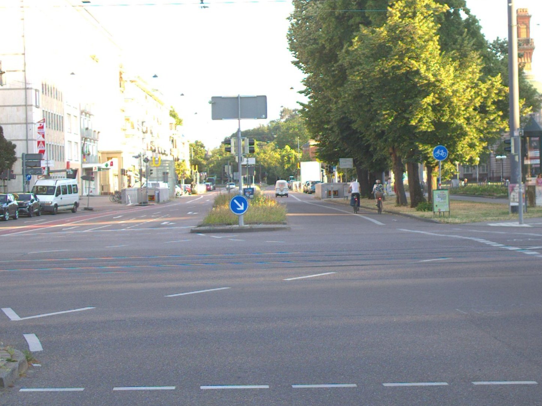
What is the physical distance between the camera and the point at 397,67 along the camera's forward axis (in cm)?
5881

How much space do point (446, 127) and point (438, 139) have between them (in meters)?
0.84

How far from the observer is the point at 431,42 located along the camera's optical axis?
190ft

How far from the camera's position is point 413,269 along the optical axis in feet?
70.8

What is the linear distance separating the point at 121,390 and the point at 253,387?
1052 millimetres

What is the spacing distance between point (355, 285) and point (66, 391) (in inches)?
371

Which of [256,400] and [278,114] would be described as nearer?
[256,400]

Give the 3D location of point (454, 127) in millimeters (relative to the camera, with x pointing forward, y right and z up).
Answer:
(59078, 8422, 3422)

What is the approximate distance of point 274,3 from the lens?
26.4 meters

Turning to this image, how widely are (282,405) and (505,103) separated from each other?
5384 centimetres

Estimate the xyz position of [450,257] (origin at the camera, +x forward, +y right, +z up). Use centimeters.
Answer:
(2391, 332, -101)

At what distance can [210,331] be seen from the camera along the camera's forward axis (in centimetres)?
1377

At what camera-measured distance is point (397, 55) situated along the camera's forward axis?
196 feet

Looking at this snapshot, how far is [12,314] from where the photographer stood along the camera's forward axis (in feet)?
51.6

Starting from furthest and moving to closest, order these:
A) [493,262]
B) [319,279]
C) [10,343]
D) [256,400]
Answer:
[493,262] → [319,279] → [10,343] → [256,400]

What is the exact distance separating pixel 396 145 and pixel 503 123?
47.1 ft

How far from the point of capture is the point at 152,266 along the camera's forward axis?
23.9 meters

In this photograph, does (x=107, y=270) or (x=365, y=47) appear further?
(x=365, y=47)

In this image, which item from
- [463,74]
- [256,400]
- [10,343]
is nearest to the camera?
[256,400]

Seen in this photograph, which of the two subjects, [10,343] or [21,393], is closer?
[21,393]

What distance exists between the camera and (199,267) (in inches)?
917

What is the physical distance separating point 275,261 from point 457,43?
4560 centimetres

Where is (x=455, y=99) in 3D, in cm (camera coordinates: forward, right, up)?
(5722, 818, 458)
